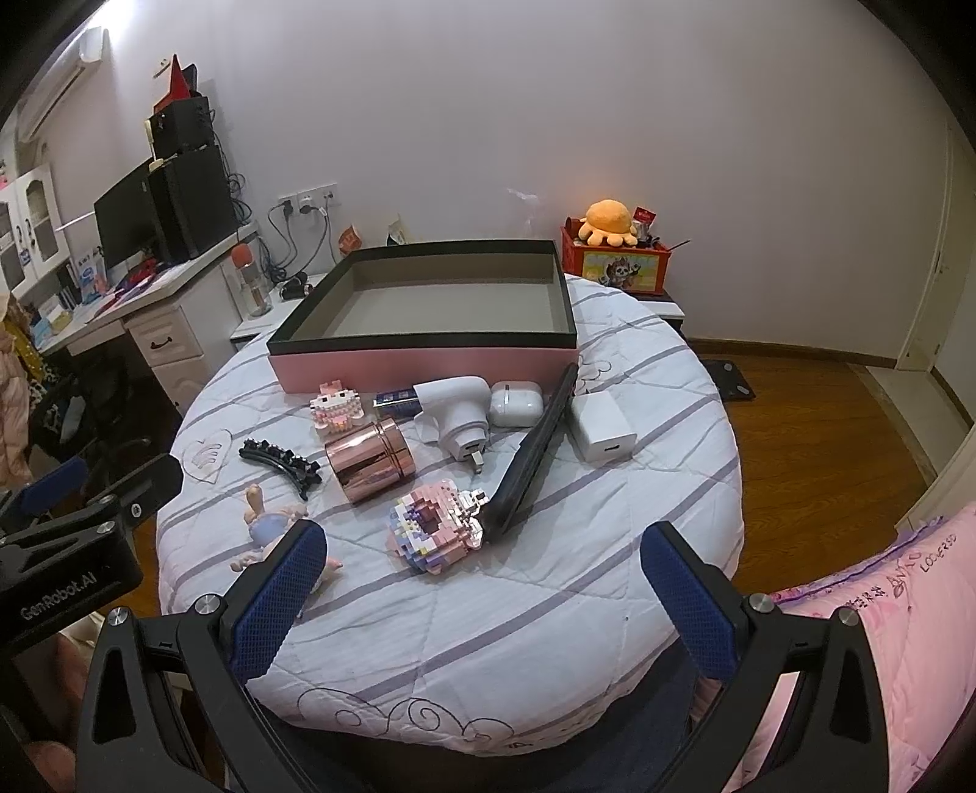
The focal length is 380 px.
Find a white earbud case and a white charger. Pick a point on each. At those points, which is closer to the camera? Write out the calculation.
White earbud case: pixel (516, 403), depth ≈ 28.8 cm
White charger: pixel (601, 430), depth ≈ 25.9 cm
Compare the depths: 25.9 < 28.8
Answer: white charger
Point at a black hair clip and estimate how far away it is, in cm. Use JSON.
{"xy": [279, 462], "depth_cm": 26.9}
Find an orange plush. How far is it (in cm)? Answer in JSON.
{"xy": [610, 223], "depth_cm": 99.3}
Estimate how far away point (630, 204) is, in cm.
109.4
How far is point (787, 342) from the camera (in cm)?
144.1
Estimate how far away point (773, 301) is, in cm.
129.8
